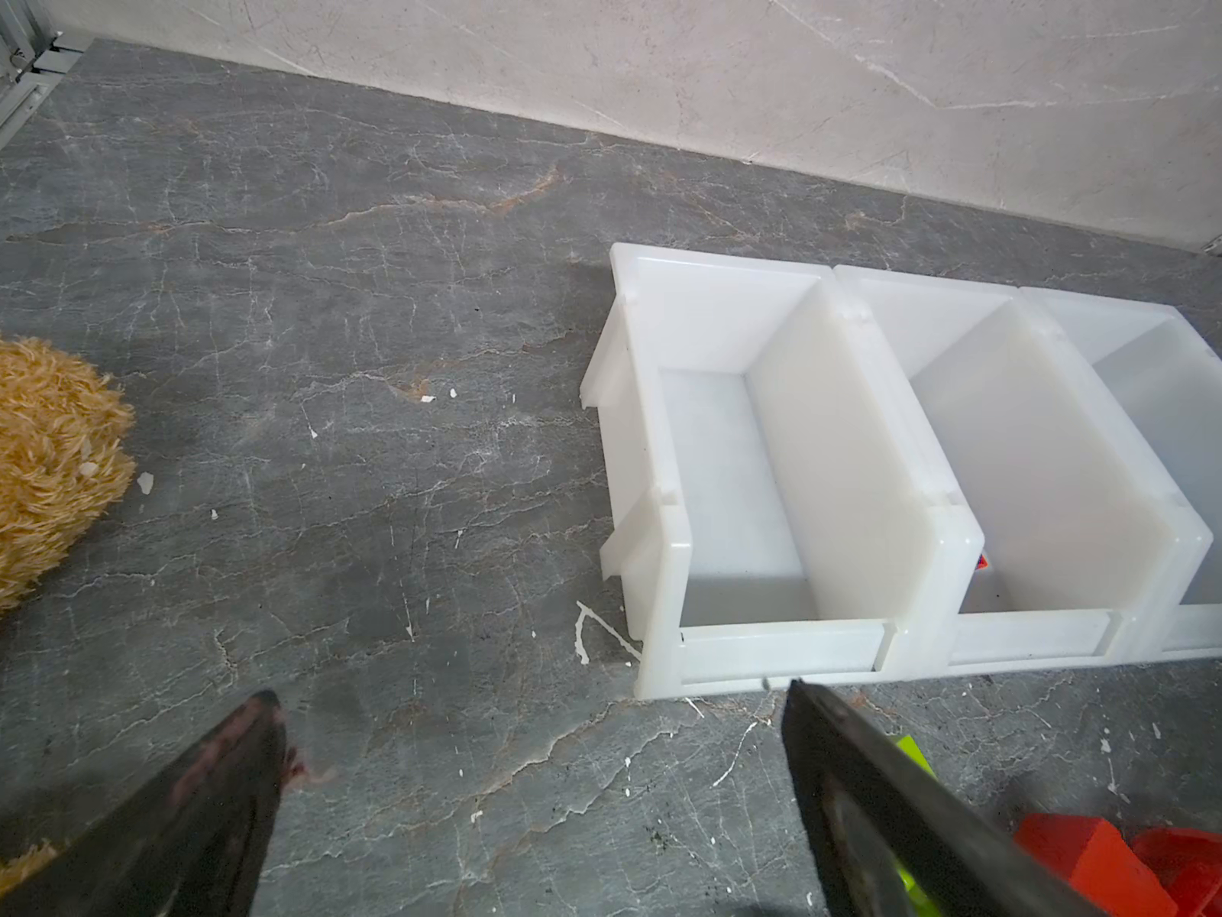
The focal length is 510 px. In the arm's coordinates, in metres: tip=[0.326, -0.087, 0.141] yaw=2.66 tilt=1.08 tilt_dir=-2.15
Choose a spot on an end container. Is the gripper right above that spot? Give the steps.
End container: pixel (832, 445)
Going straight down, the gripper lands at: (482, 776)
Offset right in the picture ~ 0.157 m
Offset up in the picture ~ 0.125 m
Picture right, in the arm's axes = (cos(yaw), sin(yaw)) = (cos(2.66), sin(2.66)) = (-0.886, 0.463)
Picture up, in the arm's axes = (-sin(yaw), cos(yaw)) = (-0.463, -0.886)
Move = offset right * picture right + offset up * picture up = 0.157 * (-0.886, 0.463) + 0.125 * (-0.463, -0.886) = (-0.197, -0.038) m
New position = tip + move = (0.326, -0.087) + (-0.197, -0.038) = (0.129, -0.125) m
Distance to move = sqrt((-0.197)**2 + (-0.038)**2) = 0.201 m
Lined up (within 0.02 m)? 0.201 >= 0.02, so no
